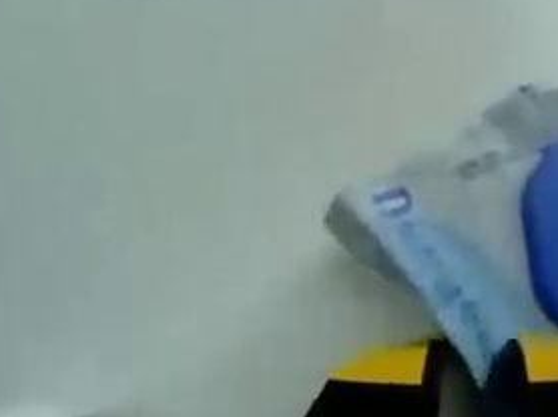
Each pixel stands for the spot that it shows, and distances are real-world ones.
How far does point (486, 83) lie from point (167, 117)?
5.56 inches

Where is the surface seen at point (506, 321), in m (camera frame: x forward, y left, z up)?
(0.113, -0.066, -0.036)

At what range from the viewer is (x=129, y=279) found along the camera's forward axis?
148mm

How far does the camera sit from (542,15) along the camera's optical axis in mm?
186

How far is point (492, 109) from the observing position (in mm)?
146

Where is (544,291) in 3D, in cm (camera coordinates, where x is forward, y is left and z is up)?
(11.9, -8.5, -3.0)

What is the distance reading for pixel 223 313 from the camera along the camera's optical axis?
0.141 meters

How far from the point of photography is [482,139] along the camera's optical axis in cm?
14.2

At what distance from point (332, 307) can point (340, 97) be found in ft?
0.276

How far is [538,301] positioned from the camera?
0.392 ft

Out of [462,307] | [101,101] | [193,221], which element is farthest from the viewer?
[101,101]

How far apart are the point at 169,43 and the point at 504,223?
165 mm

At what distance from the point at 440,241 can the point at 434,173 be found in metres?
0.027

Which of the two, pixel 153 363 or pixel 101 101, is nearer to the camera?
pixel 153 363

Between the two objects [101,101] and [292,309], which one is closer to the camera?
[292,309]

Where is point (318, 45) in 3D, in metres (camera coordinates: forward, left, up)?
(0.182, -0.014, 0.072)

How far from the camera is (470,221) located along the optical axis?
13.0cm

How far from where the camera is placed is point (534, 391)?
0.240 ft

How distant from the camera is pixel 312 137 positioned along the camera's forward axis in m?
0.163

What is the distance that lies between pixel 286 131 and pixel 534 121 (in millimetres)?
99

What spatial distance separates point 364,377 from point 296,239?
0.061 metres

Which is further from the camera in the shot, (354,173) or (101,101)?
(101,101)

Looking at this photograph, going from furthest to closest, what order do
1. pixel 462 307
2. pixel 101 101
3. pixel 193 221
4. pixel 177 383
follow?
pixel 101 101
pixel 193 221
pixel 177 383
pixel 462 307
